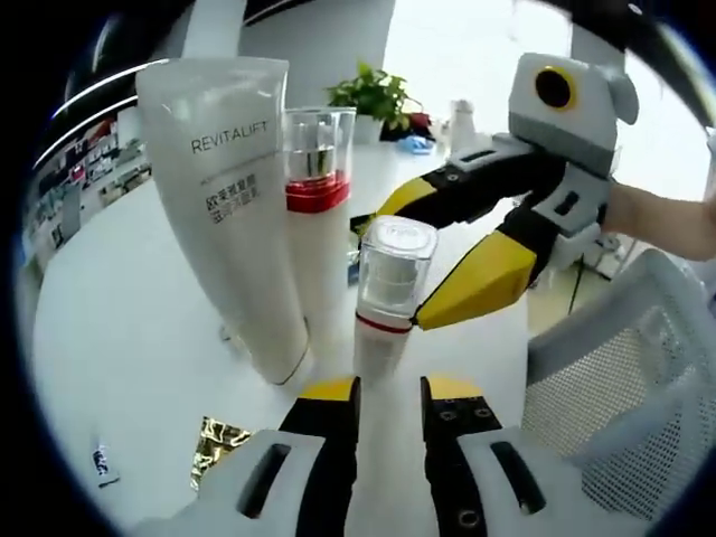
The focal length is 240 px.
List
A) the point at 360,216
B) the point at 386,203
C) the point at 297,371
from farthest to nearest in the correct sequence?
the point at 360,216
the point at 297,371
the point at 386,203

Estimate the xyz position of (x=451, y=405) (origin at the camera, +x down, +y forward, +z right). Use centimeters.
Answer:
(4.9, 7.8, 2.6)

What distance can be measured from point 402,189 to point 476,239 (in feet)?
0.88

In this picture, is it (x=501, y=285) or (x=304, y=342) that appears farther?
(x=304, y=342)

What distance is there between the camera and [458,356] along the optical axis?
0.19 metres

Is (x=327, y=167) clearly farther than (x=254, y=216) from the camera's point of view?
Yes

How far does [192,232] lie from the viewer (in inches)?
1.99

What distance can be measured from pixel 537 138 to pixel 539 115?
0.053 ft

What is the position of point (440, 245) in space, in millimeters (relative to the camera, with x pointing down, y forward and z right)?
(-41, 317, 80)

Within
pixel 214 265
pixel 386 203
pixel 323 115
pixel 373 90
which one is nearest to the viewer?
pixel 214 265

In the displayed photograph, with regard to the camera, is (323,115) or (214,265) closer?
(214,265)

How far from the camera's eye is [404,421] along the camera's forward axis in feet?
0.46

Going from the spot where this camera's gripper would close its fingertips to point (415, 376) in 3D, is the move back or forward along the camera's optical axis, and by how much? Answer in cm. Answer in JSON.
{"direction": "forward", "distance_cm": 4.6}

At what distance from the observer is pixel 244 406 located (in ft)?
0.42

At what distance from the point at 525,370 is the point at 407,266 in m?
0.18

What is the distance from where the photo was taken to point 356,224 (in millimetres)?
321

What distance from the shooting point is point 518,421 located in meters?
0.14

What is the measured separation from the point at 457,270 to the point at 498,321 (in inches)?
7.02

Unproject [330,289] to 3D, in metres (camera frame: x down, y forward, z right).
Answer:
(0.008, 0.138, -0.030)

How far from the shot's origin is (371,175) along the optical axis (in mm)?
520

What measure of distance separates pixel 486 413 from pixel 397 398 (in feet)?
0.32

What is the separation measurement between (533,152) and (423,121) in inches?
53.77

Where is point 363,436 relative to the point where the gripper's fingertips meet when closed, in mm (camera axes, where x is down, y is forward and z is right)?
(56, 6, -10)

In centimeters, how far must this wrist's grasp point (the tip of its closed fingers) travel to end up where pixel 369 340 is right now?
3.1

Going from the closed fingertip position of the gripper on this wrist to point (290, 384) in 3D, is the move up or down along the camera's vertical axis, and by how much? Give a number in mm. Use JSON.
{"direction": "down", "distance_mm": 29}

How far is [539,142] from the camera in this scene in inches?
4.08

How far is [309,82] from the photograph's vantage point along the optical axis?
5.883 ft
